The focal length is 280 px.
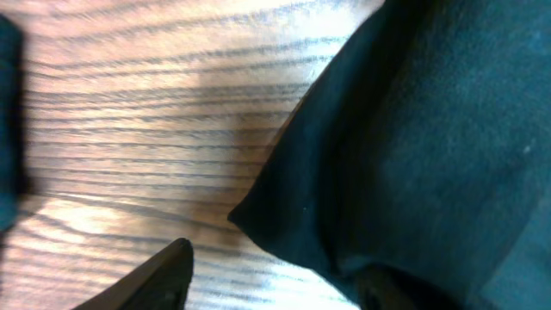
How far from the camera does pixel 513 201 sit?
0.095m

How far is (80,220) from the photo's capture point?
11.1 cm

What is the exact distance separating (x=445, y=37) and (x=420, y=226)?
0.212ft

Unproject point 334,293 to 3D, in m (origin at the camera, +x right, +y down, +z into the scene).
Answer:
(0.023, 0.054, 0.109)

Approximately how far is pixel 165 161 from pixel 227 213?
0.031 meters

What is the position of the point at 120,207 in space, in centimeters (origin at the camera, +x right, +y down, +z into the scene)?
(-6.2, 2.0, 11.0)

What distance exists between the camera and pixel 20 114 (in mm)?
108

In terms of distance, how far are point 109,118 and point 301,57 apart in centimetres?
7.7

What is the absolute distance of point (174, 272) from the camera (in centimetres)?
8.0

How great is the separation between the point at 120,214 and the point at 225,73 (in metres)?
0.069

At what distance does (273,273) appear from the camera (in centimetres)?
10.9

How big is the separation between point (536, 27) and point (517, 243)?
7.3 centimetres

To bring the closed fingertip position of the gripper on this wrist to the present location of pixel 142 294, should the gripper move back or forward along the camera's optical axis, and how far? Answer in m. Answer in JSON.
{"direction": "back", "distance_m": 0.033}

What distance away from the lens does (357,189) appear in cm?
10.0

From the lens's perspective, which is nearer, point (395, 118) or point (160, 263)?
point (160, 263)

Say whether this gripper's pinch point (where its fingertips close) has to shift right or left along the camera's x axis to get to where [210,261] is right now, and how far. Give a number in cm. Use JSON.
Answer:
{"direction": "left", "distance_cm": 2.5}

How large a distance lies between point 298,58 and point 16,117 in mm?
112

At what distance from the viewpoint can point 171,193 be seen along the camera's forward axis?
0.108 m

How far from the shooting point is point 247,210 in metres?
0.107

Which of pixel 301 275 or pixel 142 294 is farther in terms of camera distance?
pixel 301 275

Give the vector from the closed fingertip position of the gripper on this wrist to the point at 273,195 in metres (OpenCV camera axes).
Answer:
(0.000, -0.019, 0.009)

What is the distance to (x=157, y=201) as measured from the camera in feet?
0.358

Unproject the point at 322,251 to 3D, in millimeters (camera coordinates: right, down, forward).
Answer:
(17, 35, 104)

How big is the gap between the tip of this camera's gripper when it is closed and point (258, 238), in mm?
14

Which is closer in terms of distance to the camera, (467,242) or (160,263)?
(160,263)
